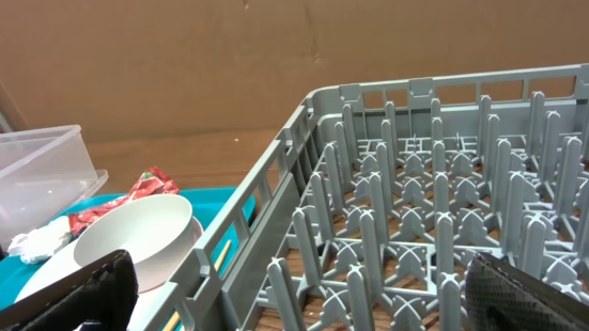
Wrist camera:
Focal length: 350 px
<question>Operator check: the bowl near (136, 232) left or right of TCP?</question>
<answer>left</answer>
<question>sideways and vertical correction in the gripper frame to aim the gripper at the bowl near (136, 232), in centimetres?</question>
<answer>left 19 cm, then down 19 cm</answer>
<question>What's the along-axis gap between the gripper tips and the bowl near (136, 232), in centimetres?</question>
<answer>25 cm</answer>
